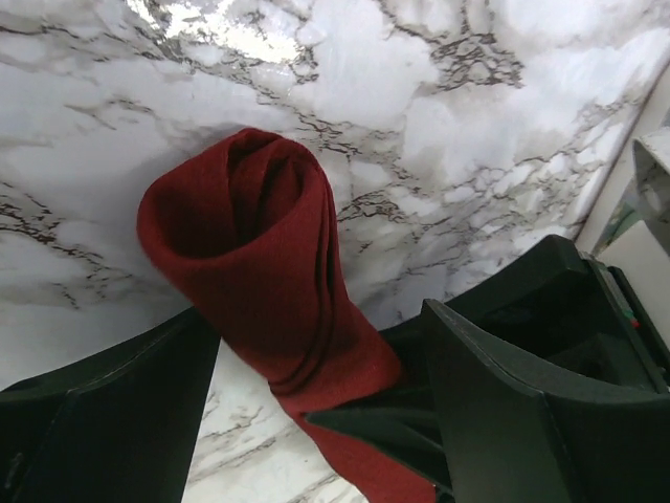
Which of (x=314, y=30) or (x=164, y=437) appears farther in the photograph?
(x=314, y=30)

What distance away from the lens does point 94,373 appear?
81mm

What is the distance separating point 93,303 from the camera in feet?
0.414

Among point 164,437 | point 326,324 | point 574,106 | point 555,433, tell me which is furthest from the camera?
point 574,106

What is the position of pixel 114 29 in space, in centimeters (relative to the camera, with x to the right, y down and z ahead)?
(-5.4, -5.5, 9.8)

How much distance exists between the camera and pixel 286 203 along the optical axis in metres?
0.131

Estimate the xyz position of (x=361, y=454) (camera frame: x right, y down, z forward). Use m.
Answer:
(0.011, 0.094, 0.195)

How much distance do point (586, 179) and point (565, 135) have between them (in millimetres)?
68

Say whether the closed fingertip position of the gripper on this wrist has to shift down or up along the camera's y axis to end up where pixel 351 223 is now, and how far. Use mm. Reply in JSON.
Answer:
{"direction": "up", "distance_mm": 33}

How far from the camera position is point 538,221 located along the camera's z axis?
0.942ft

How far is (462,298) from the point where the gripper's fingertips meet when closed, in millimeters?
70

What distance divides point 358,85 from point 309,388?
113 millimetres

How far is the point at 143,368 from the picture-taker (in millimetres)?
90

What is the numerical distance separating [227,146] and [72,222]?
0.048m

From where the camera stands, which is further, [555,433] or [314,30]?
[314,30]

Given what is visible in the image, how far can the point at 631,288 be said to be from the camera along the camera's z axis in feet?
0.496

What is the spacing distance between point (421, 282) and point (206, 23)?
0.550 ft

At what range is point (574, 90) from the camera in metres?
0.236

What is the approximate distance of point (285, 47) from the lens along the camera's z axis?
12.5 cm

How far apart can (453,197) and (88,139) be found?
16.5 cm

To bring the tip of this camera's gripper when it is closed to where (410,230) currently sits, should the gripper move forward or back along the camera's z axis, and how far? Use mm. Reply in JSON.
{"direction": "forward", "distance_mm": 55}

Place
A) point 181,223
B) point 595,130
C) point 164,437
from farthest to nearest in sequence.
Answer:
1. point 595,130
2. point 181,223
3. point 164,437

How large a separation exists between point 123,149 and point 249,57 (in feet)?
0.148

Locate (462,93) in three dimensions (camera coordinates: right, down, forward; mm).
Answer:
(55, -72, 181)

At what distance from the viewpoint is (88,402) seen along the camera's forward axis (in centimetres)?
7.0

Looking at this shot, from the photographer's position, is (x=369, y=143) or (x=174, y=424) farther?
(x=369, y=143)

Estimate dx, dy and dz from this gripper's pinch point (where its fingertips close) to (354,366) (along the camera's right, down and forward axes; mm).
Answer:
(13, 23, 6)
